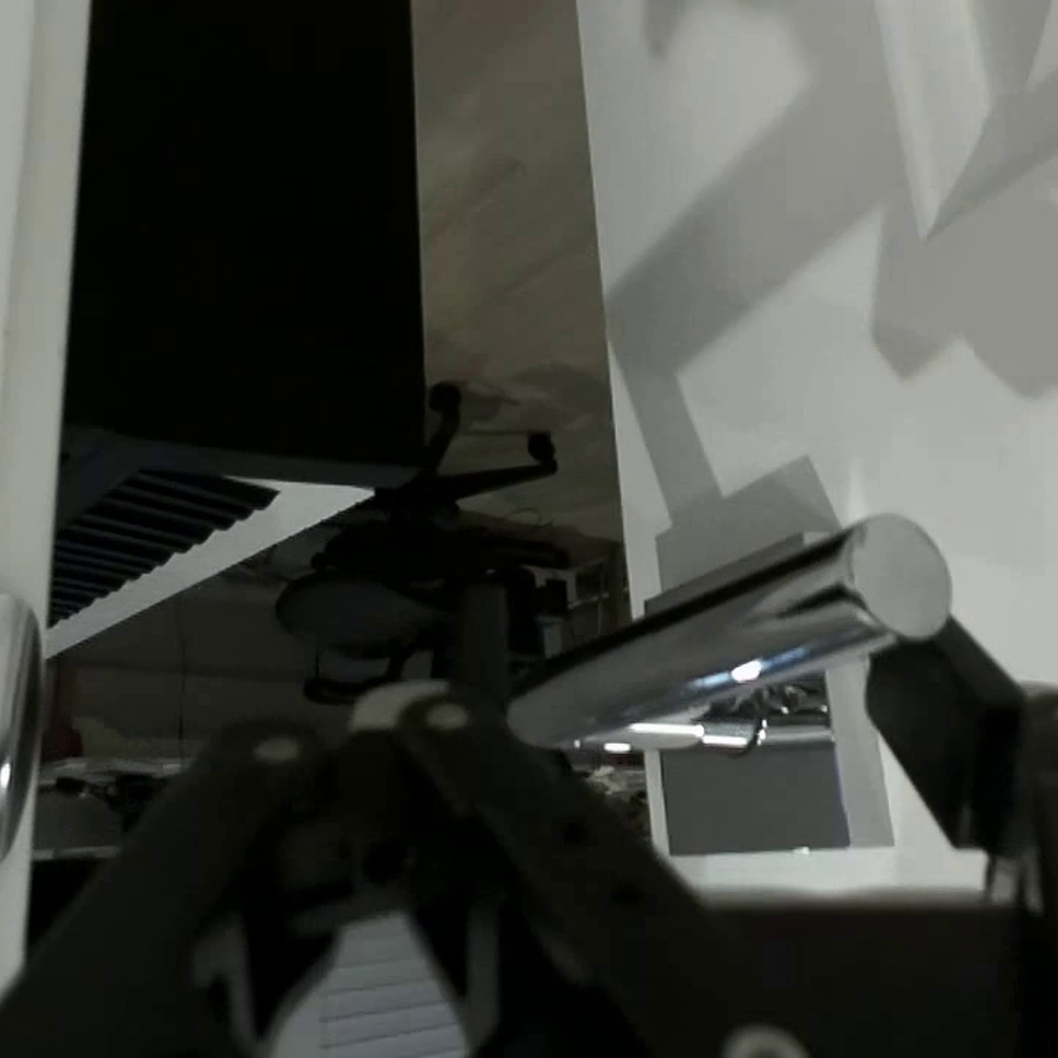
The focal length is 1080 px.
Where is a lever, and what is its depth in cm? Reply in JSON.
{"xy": [736, 632], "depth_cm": 17.3}
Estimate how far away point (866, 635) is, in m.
0.15
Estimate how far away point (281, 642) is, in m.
4.03
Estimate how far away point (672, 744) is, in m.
0.24
